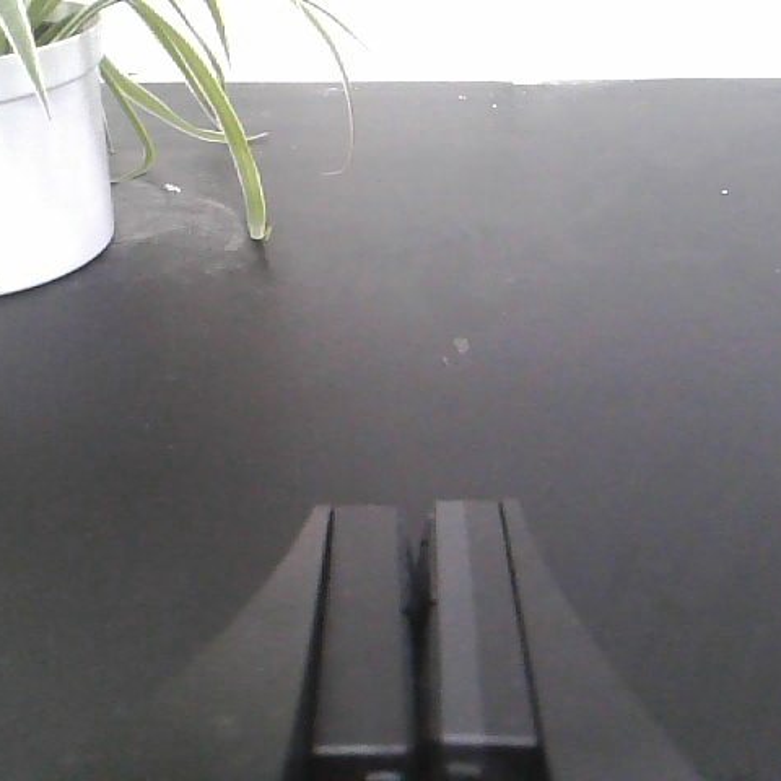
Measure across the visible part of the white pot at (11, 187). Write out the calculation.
Real size ≈ 12.6 cm
Opposite edges: (1, 58), (19, 288)
Apparent size = √((19 − 1)² + (288 − 58)²) = 231 px
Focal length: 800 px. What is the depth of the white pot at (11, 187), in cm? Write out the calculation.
Depth = focal length × real size / apparent size = 800 × 12.6 / 231 = 43.6 cm
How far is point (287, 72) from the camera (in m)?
0.811
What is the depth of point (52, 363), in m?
0.399
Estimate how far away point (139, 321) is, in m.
0.431
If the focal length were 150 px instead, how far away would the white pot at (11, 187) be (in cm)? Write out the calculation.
Depth = focal length × real size / apparent size = 150 × 12.6 / 231 = 8.2 cm
